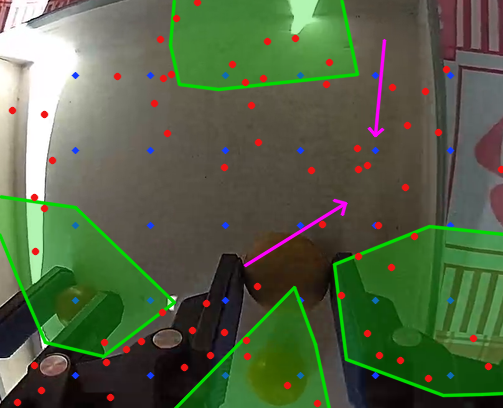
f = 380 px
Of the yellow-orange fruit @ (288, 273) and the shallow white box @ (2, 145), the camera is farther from the shallow white box.
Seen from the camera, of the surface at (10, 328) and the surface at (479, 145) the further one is the surface at (10, 328).
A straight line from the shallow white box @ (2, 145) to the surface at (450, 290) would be 0.223 m long.
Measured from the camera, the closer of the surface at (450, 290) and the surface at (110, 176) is the surface at (450, 290).
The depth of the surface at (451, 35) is 0.109 m.
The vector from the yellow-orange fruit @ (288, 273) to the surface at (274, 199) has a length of 0.031 m.
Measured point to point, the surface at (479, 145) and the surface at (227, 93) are 0.091 m apart.
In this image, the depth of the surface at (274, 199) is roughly 0.134 m.
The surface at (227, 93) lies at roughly 0.136 m from the camera.
